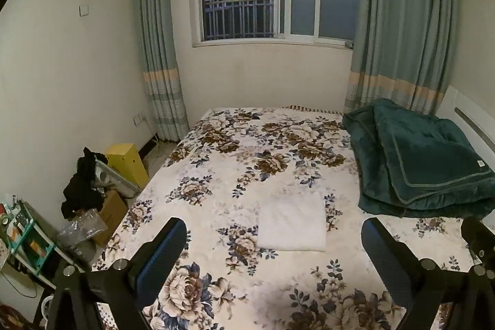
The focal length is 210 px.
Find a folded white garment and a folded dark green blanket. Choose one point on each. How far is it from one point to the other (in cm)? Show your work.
Folded white garment: pixel (292, 222), depth ≈ 79.7 cm
Folded dark green blanket: pixel (420, 164), depth ≈ 69.8 cm
Difference in the image plane ≈ 55.7 cm
Depth difference = 79.7 − 69.8 = 9.9 cm
Distance = √(difference in the image plane² + depth difference²) = √(55.7² + 9.9²) = 56.6 cm
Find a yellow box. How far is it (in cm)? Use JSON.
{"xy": [127, 162], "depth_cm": 134.3}
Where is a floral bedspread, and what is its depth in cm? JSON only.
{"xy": [237, 303], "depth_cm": 53.3}
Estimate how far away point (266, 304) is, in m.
0.537
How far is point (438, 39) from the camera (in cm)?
105.4
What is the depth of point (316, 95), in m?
1.661
